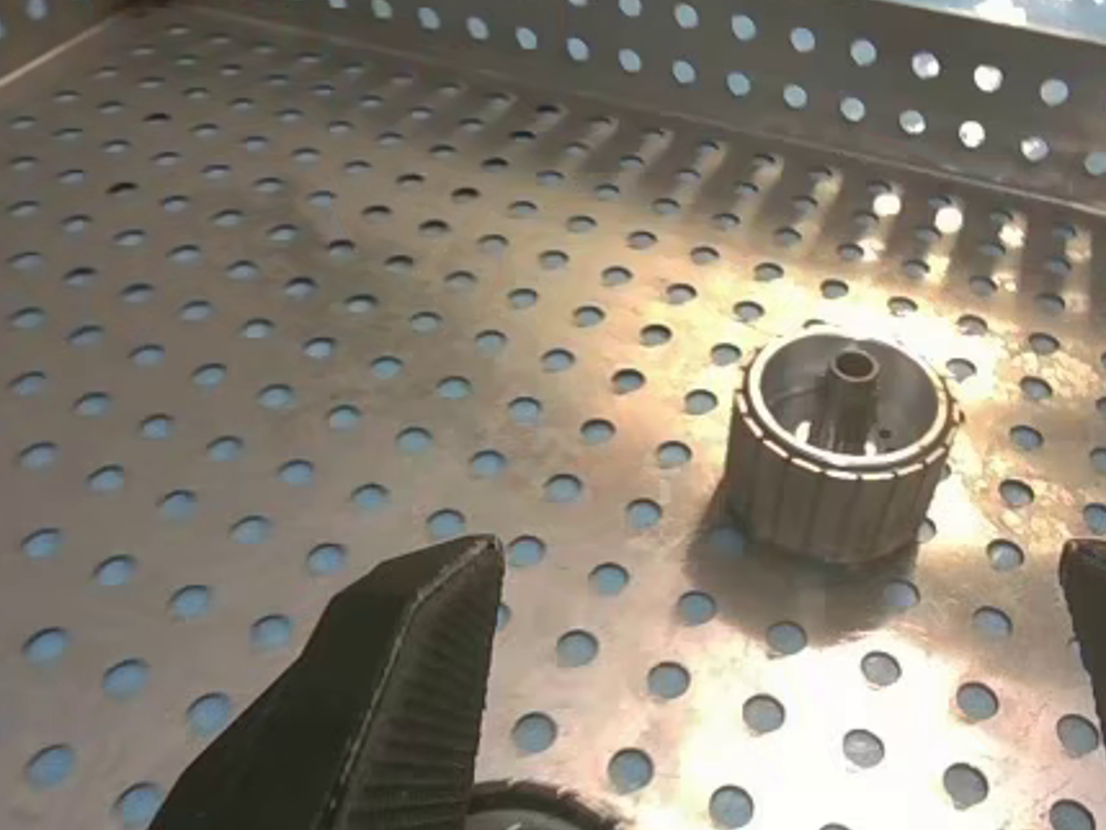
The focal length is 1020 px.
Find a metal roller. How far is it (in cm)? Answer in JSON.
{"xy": [846, 421], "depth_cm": 16.9}
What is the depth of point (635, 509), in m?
0.175
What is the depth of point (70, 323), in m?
0.202
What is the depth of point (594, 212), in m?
0.236
